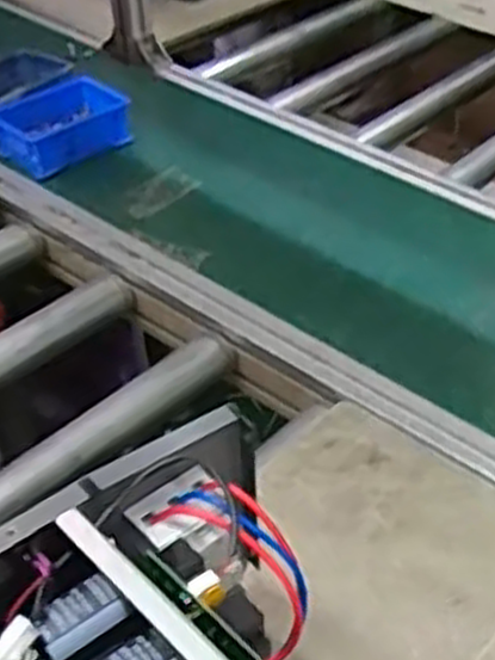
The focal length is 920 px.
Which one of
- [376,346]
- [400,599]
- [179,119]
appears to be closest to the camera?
[400,599]

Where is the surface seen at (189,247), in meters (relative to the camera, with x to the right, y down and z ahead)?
(-0.062, -0.089, 1.018)

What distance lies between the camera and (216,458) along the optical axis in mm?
574

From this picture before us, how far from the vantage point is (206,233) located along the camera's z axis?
40.91 inches

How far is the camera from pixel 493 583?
2.190 ft

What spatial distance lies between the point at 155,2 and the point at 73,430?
3.154 feet

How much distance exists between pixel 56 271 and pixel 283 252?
276 millimetres

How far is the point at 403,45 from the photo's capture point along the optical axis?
1.47m

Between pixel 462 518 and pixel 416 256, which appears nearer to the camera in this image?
pixel 462 518

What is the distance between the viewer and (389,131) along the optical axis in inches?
51.50

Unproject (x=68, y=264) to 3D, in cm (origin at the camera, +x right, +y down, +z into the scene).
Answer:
(-20.3, -7.4, 108.4)

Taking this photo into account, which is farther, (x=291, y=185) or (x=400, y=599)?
(x=291, y=185)

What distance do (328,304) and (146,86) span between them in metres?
0.59

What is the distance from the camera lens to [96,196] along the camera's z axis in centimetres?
113.7

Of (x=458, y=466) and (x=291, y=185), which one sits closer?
(x=458, y=466)

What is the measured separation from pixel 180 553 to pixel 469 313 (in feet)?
1.69

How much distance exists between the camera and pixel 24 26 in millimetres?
1409

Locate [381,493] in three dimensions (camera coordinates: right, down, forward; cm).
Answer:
(11.0, 13.4, 74.0)

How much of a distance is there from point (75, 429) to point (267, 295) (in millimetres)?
247

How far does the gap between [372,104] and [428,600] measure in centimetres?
125.8

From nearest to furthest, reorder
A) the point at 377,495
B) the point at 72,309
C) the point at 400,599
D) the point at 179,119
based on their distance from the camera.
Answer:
the point at 400,599, the point at 377,495, the point at 72,309, the point at 179,119

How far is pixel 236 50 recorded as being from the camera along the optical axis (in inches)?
61.36

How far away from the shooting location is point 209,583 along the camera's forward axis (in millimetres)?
479
